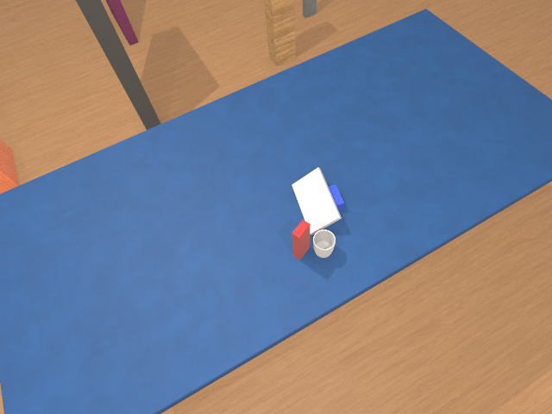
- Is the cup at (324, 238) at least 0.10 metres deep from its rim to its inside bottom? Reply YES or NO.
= NO
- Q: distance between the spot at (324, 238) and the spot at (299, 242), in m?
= 0.10
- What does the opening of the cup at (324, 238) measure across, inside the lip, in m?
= 0.04
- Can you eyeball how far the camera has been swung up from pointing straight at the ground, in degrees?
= 30
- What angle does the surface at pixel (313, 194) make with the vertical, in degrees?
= 57
